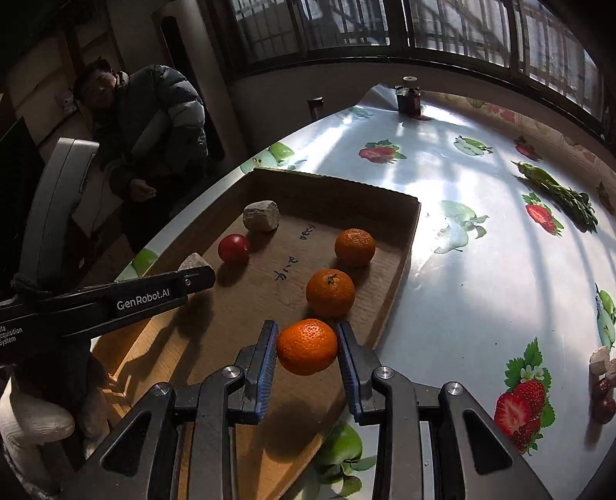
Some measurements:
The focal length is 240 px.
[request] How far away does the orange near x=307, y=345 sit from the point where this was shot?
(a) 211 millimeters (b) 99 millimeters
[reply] (b)
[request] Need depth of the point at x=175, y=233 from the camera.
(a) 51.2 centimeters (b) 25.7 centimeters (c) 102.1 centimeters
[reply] (b)
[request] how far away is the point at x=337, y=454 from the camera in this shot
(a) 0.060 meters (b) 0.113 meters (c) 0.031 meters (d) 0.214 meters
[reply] (b)
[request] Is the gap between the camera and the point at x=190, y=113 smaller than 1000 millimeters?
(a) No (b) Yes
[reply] (b)
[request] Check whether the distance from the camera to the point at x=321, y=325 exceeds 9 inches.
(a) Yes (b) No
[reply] (b)
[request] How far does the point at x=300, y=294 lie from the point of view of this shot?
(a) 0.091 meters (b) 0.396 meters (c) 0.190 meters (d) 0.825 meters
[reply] (c)
